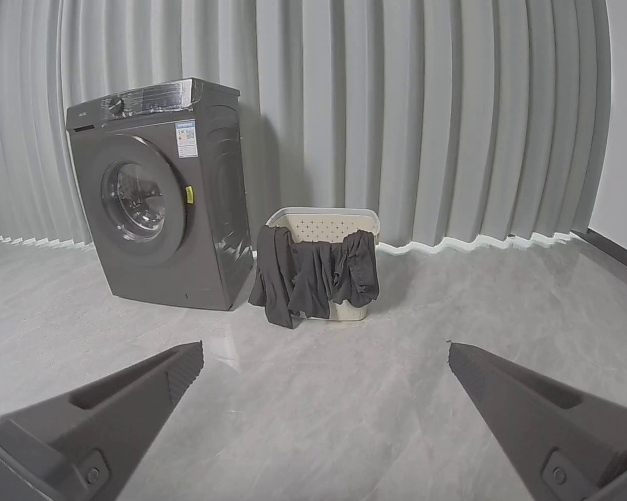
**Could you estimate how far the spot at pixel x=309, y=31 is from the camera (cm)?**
99.7 centimeters

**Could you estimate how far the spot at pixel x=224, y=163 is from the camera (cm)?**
92.3 centimeters

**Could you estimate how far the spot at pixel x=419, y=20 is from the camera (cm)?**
91.4 centimeters

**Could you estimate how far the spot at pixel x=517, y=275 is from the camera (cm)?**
112.5 centimeters

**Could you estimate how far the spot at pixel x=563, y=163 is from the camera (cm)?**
115.2 centimeters

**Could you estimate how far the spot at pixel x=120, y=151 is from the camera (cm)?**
74.4 centimeters

